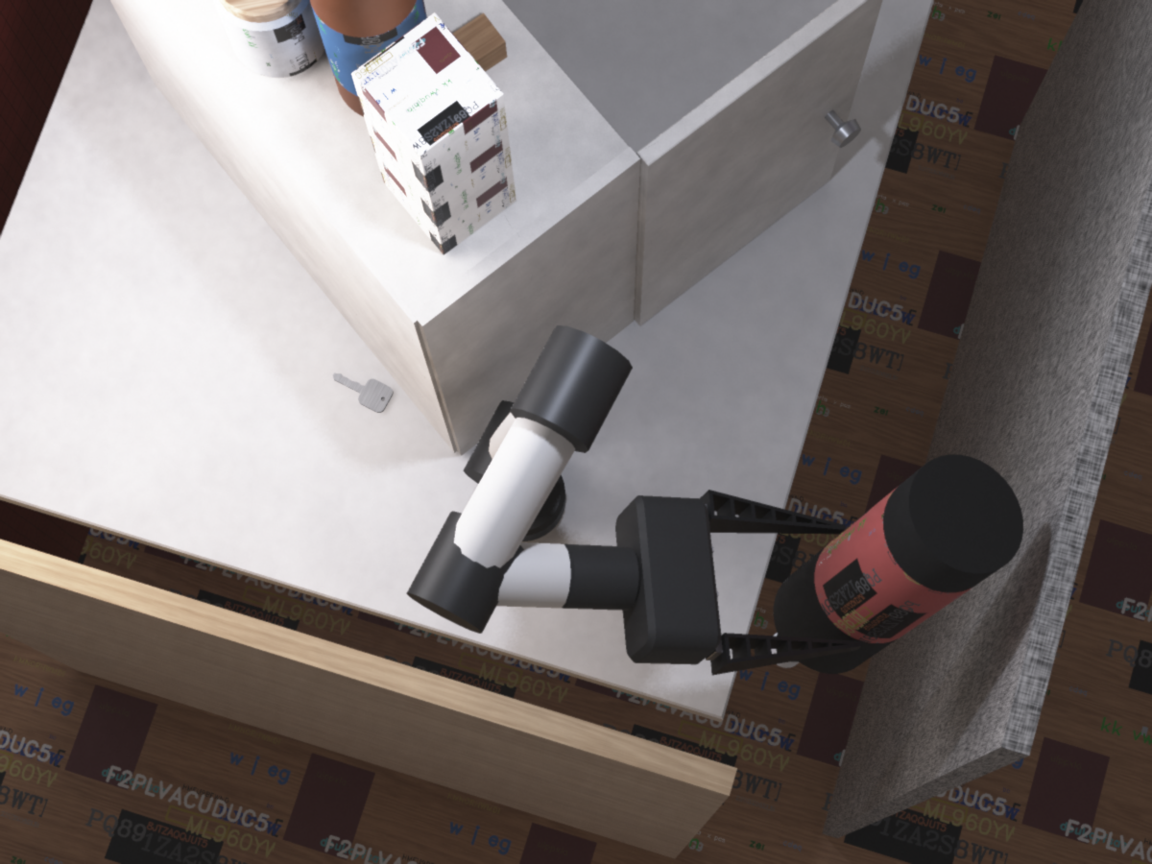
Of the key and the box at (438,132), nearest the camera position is the box.
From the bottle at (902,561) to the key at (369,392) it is 0.66 m.
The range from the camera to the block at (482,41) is 1.55 m.
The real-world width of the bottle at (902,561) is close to 0.09 m.
